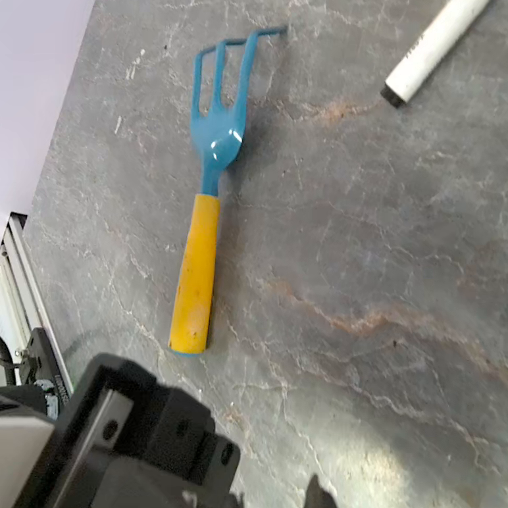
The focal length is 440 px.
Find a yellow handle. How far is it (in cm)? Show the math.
Location: (189, 328)
Edge pixels: (186, 353), (206, 195)
Span in pixels = √((206 − 186)² + (353 − 195)²) = 159 px
Actual span ≈ 10.0 cm
Depth = focal length × actual span / span in pixels = 440 × 10.0 / 159 = 27.7 cm
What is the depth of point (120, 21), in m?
0.461
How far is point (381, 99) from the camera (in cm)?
23.0
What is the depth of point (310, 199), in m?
0.257
